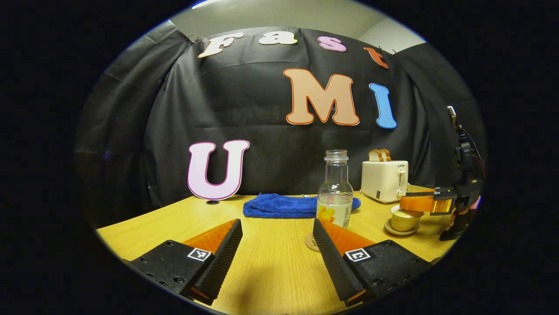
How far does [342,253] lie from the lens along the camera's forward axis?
0.072m

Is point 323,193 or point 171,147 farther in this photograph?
point 171,147

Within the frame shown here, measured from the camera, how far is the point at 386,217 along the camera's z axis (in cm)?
29.4

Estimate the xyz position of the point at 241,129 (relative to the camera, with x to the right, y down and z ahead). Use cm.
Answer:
(-18.7, -16.9, 64.9)

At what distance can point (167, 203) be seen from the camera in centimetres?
57.4

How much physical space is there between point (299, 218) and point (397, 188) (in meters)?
0.399

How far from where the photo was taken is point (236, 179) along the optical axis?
0.615 meters

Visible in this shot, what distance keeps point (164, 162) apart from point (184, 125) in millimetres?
258

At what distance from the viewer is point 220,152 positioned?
664 millimetres

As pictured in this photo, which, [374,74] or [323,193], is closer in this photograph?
[323,193]

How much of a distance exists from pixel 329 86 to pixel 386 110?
404mm

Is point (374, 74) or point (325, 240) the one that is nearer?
point (325, 240)

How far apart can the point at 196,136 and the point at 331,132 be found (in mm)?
701

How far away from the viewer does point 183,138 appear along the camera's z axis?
0.639 metres

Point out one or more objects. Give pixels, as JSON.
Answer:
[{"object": "teacup", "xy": [404, 218]}]

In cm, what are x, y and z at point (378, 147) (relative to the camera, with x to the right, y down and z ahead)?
(55.3, -8.1, 64.7)

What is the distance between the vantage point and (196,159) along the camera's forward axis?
0.640 metres

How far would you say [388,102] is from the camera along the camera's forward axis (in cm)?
60.6
